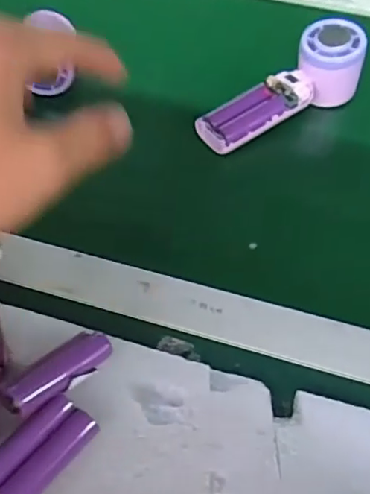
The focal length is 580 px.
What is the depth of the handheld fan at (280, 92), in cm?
51.3
